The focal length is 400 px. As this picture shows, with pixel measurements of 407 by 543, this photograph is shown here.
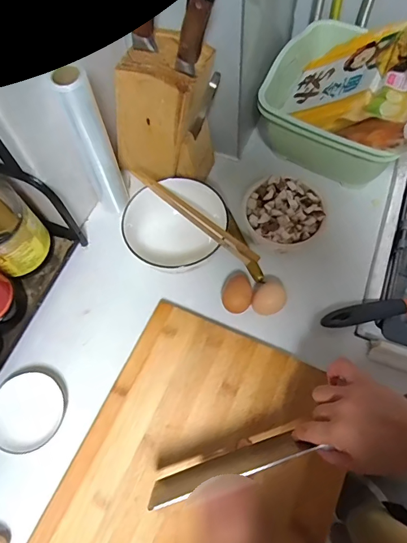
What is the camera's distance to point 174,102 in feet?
1.697

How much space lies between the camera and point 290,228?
0.571m

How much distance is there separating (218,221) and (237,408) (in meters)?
0.261

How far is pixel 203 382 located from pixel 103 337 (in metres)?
0.171

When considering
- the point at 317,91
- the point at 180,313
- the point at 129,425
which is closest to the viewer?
the point at 129,425

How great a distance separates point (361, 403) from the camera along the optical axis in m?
0.385

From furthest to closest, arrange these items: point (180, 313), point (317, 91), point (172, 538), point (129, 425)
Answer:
point (317, 91)
point (180, 313)
point (129, 425)
point (172, 538)

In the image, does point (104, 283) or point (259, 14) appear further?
point (259, 14)

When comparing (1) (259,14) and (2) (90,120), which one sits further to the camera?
(1) (259,14)

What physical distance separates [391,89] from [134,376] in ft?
1.676

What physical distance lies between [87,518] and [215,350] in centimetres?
25.1

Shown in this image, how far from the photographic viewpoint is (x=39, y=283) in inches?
24.19

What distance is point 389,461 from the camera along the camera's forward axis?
35.6cm

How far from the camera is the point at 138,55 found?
51.7 centimetres

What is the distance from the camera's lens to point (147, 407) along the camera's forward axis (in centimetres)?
52.5

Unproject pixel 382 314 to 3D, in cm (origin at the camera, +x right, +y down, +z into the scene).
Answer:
(25.7, 6.1, 58.1)

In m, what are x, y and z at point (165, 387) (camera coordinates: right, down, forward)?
(-0.050, 0.154, 0.536)

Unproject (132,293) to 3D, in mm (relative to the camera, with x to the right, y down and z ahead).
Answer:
(-110, 34, 627)

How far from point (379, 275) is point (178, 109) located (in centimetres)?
38.1

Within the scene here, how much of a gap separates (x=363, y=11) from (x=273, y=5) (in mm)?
152

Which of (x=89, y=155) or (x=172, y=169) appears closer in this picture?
(x=89, y=155)

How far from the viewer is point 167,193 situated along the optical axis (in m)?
0.595

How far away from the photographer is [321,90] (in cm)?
63.3
